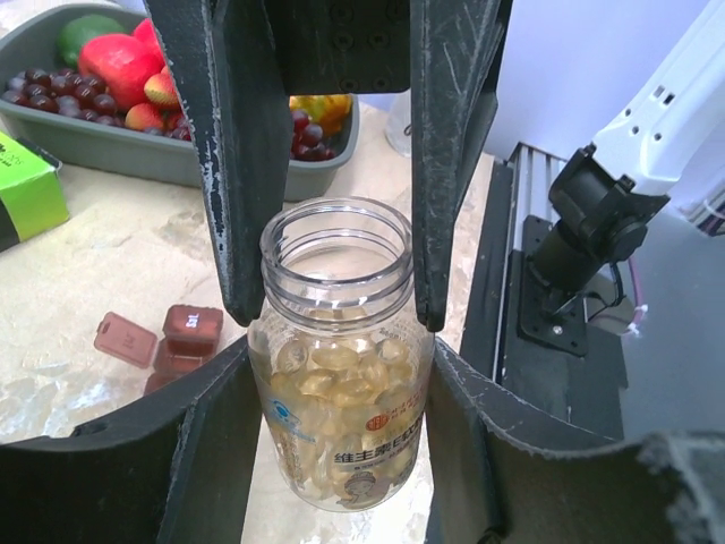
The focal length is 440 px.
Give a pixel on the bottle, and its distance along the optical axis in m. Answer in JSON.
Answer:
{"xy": [340, 431], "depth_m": 0.107}

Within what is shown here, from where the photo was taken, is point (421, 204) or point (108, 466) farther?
point (421, 204)

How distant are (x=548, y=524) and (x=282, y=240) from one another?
0.080 m

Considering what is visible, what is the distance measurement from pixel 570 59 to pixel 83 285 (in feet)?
2.087

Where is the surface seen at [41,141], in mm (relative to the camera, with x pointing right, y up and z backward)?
(-296, 121, -394)

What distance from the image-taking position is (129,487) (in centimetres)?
6.4

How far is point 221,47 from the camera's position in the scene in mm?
85

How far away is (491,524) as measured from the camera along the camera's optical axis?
0.230 feet

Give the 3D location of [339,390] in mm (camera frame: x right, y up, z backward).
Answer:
(-7, -26, -101)

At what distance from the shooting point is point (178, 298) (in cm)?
35.9

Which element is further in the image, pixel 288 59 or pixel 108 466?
pixel 288 59

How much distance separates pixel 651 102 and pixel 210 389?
14.96 inches

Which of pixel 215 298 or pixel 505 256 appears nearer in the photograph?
pixel 215 298

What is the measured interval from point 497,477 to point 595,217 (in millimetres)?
365

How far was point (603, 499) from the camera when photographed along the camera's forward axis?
1.60 inches

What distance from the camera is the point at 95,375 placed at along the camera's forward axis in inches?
11.88

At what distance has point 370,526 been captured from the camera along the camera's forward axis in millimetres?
284

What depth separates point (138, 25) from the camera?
53.3 centimetres
